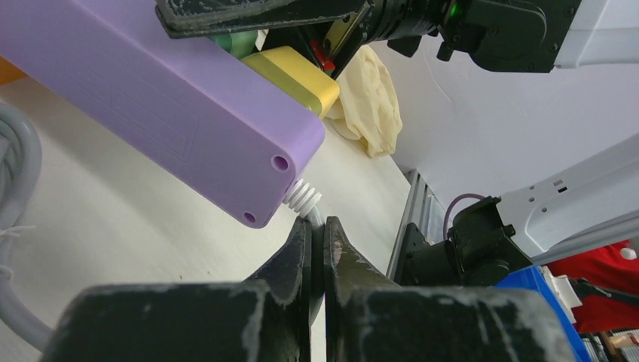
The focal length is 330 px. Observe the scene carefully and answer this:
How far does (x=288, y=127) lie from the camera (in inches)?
4.72

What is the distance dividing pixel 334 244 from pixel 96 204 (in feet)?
0.539

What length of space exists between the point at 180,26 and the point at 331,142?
0.371 meters

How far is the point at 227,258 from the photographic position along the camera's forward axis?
0.245 metres

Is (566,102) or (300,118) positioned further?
(566,102)

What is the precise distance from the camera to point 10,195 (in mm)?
164

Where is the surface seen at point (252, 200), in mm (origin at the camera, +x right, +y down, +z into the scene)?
(-29, 7, 129)

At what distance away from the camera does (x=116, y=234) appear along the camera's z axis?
0.193m

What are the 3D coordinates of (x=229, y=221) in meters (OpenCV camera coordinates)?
(-0.077, 0.031, 0.263)

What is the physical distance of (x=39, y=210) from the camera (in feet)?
0.559

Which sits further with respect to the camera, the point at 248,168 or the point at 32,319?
the point at 32,319

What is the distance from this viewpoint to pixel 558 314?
78.4 centimetres

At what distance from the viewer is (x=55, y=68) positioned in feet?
0.393

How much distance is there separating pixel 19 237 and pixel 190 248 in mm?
90

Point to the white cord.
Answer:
[304, 197]

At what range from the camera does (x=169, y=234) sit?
219mm

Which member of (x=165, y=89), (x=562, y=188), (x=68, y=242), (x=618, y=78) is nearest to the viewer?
(x=165, y=89)
